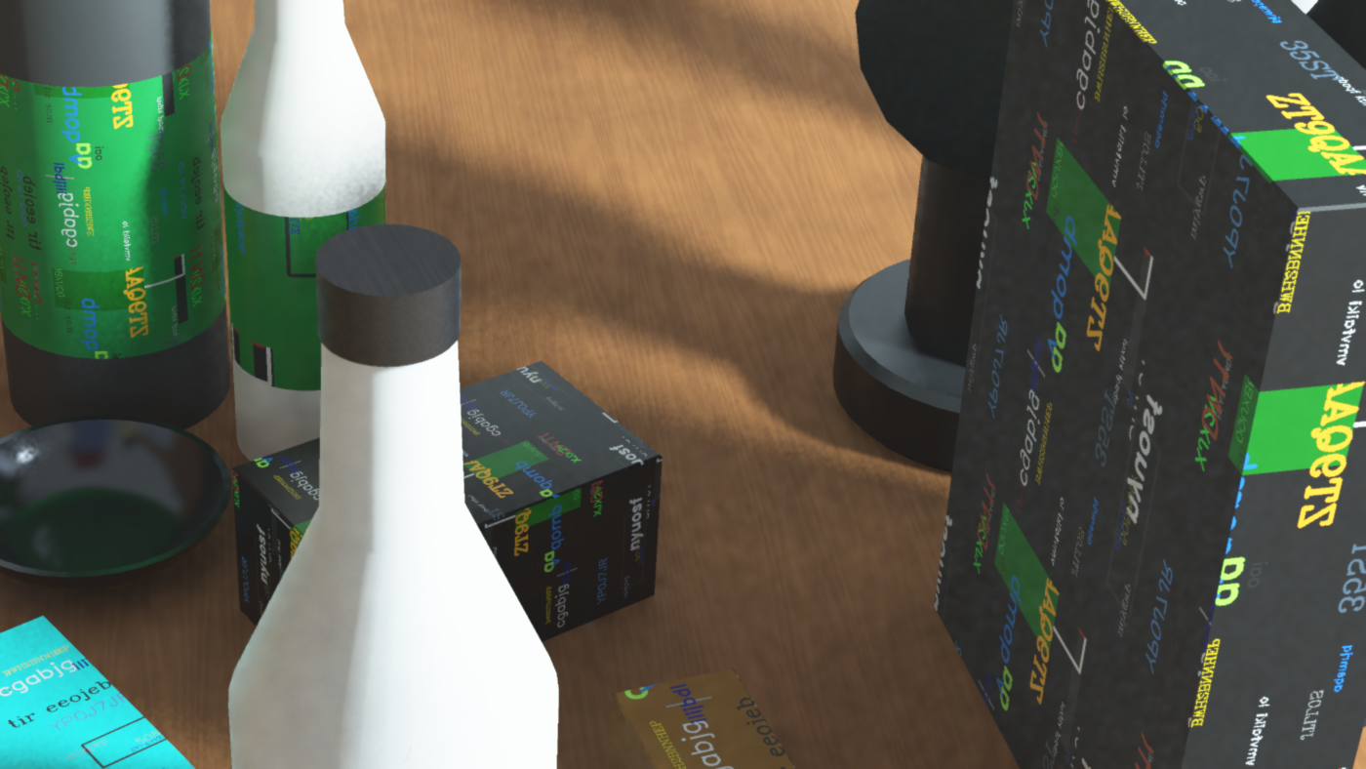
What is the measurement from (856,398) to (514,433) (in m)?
0.18

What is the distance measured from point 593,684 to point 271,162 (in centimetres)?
21.9

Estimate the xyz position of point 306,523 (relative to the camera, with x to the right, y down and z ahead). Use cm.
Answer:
(-12.6, 4.7, 84.4)

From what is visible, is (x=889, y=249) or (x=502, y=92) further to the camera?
(x=502, y=92)

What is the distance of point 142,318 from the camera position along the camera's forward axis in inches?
37.85

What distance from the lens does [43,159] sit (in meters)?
0.92

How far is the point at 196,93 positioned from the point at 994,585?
0.35 m

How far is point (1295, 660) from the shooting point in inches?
27.91

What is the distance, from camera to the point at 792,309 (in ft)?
3.61

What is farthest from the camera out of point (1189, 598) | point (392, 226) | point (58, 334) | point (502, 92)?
point (502, 92)

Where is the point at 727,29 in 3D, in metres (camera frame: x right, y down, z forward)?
(0.024, -0.189, 1.344)

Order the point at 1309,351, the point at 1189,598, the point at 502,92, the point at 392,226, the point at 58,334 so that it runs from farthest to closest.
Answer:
the point at 502,92 > the point at 58,334 > the point at 1189,598 > the point at 1309,351 > the point at 392,226

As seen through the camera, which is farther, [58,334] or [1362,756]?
[58,334]

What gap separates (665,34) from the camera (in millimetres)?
1334

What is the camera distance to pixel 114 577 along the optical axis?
34.71 inches

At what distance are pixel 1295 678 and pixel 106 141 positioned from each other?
0.47 metres

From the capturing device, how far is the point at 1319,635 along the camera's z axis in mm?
706

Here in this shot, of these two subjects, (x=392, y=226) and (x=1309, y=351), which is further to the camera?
(x=1309, y=351)

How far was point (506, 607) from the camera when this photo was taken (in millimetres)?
567

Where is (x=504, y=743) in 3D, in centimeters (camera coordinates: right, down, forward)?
(-4.0, 8.0, 56.2)

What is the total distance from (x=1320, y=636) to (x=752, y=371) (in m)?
0.39

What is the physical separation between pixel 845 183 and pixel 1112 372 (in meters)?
0.47

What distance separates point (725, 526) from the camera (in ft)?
3.16
